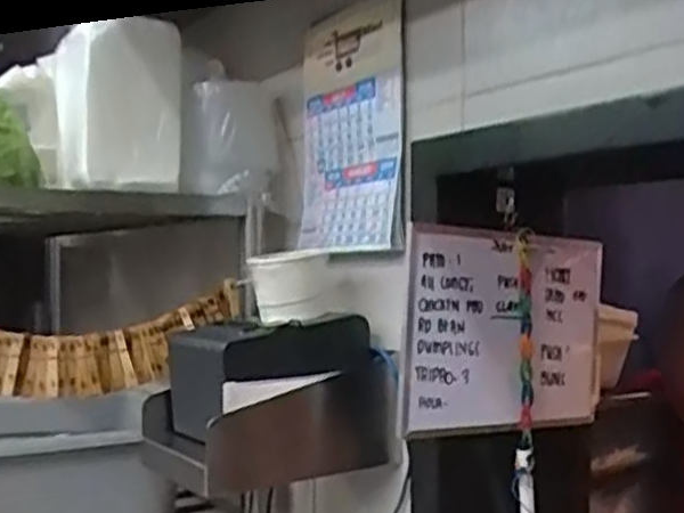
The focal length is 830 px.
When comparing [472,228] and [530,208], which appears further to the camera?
[530,208]

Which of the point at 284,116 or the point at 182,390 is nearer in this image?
the point at 182,390

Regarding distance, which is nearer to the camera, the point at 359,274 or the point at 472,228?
the point at 472,228

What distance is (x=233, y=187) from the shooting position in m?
1.093

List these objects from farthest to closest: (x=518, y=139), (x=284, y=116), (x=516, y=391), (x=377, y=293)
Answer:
(x=284, y=116), (x=377, y=293), (x=516, y=391), (x=518, y=139)

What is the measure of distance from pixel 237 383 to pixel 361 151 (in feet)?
1.100

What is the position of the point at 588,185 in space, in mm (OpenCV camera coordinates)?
(315, -91, 1056)

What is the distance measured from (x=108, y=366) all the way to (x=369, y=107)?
1.495 feet

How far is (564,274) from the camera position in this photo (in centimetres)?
98.7

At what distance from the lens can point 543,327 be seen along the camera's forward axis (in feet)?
3.180

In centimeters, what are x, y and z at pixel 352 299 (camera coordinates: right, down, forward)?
(1.4, 5.3, 103.9)

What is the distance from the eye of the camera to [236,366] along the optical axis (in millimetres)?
870

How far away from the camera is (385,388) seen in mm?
958

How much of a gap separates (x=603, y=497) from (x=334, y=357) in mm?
457

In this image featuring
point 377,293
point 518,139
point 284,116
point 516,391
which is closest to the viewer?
point 518,139

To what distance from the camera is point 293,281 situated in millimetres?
992

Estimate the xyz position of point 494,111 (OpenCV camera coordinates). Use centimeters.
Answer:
(15.6, -14.9, 85.1)

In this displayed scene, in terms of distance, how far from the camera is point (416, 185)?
0.939 meters

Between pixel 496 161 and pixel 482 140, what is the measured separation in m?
0.034

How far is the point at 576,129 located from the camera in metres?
0.813

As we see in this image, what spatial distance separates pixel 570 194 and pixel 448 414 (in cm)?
33.9

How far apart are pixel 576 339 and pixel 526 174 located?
0.213 m

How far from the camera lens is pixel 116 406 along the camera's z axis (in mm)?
1359
